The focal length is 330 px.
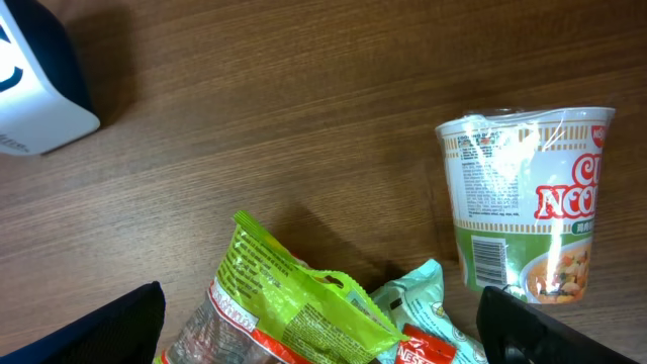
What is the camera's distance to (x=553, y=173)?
0.559ft

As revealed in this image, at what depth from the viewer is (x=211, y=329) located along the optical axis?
9.10 inches

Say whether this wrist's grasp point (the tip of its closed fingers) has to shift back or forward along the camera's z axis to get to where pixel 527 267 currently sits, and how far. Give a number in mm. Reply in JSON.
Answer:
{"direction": "forward", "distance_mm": 86}

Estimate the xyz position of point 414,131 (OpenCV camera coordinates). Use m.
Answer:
(0.077, -0.040, 0.266)

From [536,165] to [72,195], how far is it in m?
0.362

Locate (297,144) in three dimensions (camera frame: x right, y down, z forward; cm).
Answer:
(-1.9, -3.1, 27.6)

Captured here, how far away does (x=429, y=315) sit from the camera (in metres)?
0.213

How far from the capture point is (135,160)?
0.292 metres

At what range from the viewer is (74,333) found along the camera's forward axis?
0.210 feet

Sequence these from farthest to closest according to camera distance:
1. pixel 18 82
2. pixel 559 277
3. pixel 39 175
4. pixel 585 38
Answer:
1. pixel 39 175
2. pixel 585 38
3. pixel 18 82
4. pixel 559 277

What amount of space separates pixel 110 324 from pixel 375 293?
0.199 m

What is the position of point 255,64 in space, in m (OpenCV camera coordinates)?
(-0.057, -0.103, 0.288)

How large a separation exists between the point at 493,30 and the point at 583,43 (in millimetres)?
69

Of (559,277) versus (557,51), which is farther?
(557,51)

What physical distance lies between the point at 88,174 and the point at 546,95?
15.62 inches

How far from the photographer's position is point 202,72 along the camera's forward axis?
293 millimetres

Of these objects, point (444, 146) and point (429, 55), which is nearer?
point (444, 146)

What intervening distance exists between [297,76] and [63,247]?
0.850 feet

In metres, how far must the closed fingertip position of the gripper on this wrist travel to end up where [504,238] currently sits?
0.137

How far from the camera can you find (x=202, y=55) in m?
0.294

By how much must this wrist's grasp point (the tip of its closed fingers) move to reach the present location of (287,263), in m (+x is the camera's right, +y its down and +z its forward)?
(-0.022, 0.022, 0.131)

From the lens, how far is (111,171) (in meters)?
0.293

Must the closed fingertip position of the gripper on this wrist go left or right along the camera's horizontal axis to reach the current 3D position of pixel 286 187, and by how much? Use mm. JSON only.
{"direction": "left", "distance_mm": 28}

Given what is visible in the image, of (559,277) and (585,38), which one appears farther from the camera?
(585,38)

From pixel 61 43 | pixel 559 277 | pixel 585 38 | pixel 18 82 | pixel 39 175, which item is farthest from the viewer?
pixel 39 175

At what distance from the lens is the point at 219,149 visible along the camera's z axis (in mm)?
284

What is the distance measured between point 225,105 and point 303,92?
70 mm
